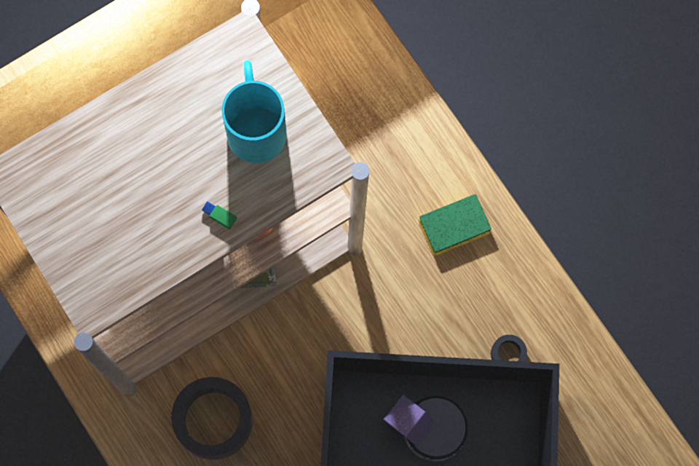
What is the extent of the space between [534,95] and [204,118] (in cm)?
132.8

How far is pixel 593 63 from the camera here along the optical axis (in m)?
2.917

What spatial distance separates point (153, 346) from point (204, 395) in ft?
0.316

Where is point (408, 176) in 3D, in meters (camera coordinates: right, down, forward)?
(0.083, -0.080, 2.077)

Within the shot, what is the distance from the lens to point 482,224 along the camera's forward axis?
2.035 m

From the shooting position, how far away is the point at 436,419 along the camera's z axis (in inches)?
77.05

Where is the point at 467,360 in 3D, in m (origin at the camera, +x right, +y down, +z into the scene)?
(0.153, 0.164, 1.894)

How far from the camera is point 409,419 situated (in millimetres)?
1910

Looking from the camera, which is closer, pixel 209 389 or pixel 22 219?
pixel 22 219

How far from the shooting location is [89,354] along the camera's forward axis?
1.655 m

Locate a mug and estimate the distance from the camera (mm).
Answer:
[254, 119], 1687 mm

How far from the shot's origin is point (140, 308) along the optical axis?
1.644 m

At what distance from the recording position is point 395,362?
1.913 m

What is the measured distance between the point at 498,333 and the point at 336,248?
0.830ft

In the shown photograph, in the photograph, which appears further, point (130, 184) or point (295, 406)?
point (295, 406)

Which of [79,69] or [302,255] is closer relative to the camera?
[79,69]

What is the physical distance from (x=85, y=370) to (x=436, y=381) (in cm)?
48.0

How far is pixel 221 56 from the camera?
171.0 cm
